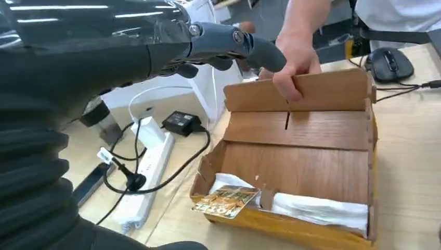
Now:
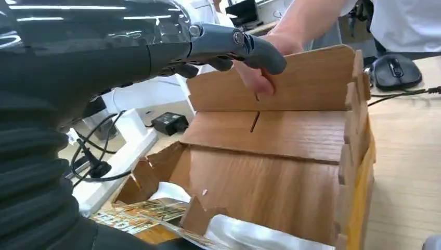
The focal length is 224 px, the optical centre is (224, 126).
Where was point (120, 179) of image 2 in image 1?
[157, 187]
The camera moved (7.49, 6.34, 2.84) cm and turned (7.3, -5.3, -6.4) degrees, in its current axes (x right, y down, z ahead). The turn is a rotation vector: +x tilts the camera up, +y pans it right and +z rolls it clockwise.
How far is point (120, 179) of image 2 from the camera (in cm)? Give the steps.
In image 1: (157, 187)
Lens distortion: small
Without the rotation = (157, 187) rotated by (-7.3, 5.3, 6.4) degrees = (169, 210)
Parallax in x = 169 - 120 = 49 px
Pixels from centre = 169 - 224 = -55 px
Depth = (focal length * move right - pixels from centre * move ahead) / parallax = (224 * 7.49 - (-55) * 2.84) / 49 = (1677.76 - (-156.2)) / 49 = 1833.96 / 49 = 37.4 cm
